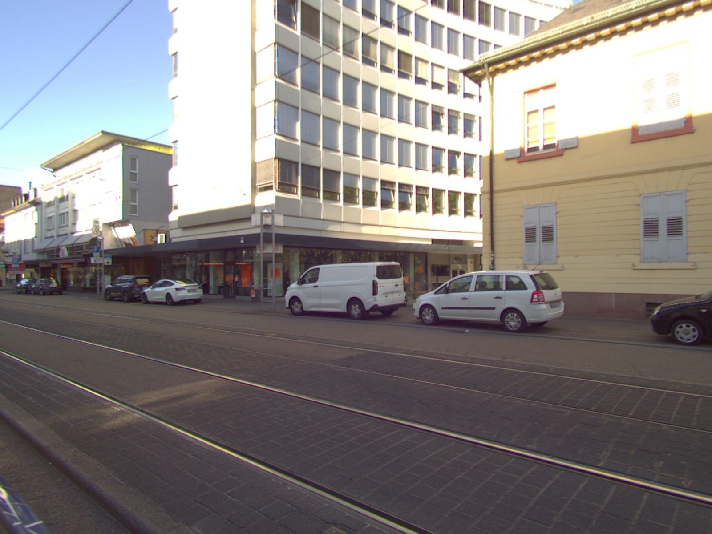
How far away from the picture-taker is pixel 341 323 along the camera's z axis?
609 inches

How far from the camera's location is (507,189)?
16101mm

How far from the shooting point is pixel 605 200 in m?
14.1

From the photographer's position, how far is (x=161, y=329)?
12140 millimetres

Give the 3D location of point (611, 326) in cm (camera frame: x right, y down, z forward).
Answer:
(709, 162, 1247)

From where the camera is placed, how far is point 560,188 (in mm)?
15019

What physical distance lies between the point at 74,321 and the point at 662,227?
18.8 m

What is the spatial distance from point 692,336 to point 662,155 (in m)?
6.23

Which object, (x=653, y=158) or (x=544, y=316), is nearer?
(x=544, y=316)

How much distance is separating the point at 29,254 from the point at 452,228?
53342mm

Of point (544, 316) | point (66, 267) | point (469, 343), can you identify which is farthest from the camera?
point (66, 267)

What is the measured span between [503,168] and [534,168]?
111 centimetres

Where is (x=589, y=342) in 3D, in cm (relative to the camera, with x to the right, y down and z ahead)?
(542, 170, 1041)

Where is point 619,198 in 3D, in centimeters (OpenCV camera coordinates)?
(816, -207, 1387)

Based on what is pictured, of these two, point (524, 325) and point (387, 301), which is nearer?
point (524, 325)

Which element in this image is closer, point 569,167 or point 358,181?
point 569,167

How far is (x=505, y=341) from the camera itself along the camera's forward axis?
10706 mm

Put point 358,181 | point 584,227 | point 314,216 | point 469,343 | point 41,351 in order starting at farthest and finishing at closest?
point 358,181 > point 314,216 > point 584,227 > point 469,343 > point 41,351

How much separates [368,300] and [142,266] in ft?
103

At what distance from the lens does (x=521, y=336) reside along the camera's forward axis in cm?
1150

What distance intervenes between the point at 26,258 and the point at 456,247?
5459 cm

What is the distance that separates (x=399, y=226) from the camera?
32.5m

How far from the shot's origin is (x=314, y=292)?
16.6 metres
